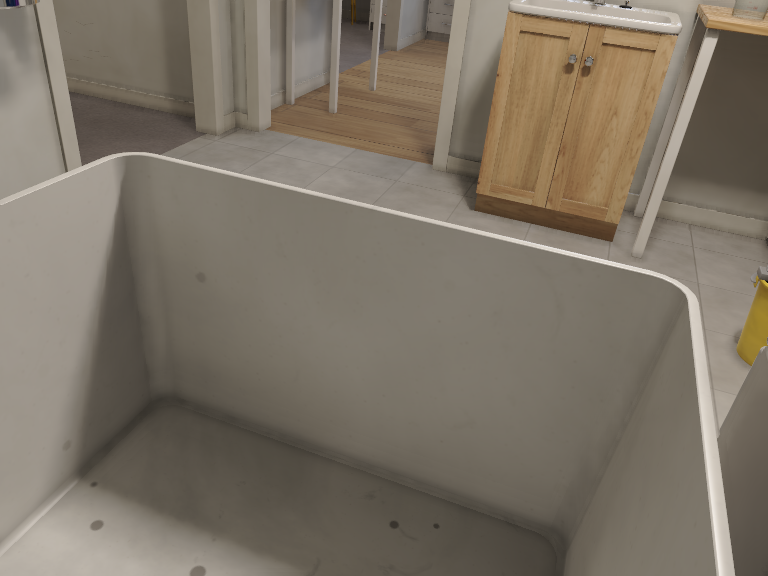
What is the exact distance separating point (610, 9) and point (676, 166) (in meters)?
0.743

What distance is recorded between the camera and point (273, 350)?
2.248ft

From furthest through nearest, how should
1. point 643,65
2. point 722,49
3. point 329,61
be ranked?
point 329,61 → point 722,49 → point 643,65

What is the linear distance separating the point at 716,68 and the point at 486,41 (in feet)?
3.079

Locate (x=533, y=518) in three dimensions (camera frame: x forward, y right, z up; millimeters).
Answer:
(658, 159, -245)

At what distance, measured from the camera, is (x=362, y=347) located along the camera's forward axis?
0.641 meters

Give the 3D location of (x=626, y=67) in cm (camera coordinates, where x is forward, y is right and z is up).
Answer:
(219.9, 86.2, 78.3)

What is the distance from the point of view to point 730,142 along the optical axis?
2.584m

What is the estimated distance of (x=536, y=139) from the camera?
2427 mm

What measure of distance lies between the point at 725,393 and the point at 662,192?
2.781 feet

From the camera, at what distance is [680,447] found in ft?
1.247

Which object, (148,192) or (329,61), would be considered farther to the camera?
(329,61)

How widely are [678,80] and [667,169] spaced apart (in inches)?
19.27

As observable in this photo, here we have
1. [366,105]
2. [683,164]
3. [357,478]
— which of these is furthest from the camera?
[366,105]

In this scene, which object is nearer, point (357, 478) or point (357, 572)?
point (357, 572)

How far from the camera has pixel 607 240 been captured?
2.561 metres

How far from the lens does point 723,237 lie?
2695 mm

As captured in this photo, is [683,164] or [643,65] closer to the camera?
[643,65]

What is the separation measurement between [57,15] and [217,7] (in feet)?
3.789

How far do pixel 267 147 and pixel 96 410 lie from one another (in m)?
2.639

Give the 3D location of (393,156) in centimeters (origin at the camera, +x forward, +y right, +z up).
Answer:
(320.5, 4.9, 68.1)

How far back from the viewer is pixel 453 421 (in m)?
0.640

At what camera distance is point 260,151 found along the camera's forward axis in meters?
3.098
